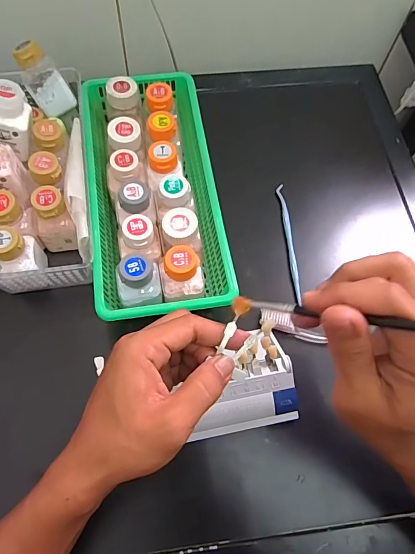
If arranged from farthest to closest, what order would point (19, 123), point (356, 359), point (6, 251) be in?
1. point (19, 123)
2. point (6, 251)
3. point (356, 359)

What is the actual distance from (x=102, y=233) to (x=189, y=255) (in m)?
0.103

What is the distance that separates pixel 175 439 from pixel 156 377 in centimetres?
4.2

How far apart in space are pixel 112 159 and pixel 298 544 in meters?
0.400

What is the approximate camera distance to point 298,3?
584 mm

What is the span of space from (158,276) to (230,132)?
32.4 cm

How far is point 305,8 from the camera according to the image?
23.18 inches

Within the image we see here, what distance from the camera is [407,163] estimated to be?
51.2 cm

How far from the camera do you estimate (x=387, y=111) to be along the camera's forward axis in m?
0.554

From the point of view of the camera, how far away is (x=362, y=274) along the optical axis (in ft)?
0.827

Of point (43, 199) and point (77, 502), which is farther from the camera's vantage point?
point (43, 199)

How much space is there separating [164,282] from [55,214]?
124mm

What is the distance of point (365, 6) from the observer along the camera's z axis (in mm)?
589

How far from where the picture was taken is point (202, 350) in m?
0.287

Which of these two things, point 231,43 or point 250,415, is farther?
point 231,43

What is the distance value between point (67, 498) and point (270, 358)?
20.5cm

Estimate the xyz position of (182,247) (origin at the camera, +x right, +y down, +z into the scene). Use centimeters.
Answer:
(-2.3, -2.5, 35.5)

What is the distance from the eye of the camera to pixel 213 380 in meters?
0.254

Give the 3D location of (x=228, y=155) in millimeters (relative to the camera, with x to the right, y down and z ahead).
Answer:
(31, -184, 615)

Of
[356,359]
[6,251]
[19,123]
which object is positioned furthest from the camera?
[19,123]

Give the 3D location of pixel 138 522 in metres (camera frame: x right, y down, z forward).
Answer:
(-0.088, 0.310, 0.458)

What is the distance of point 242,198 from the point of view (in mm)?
634

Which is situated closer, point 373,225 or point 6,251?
point 6,251
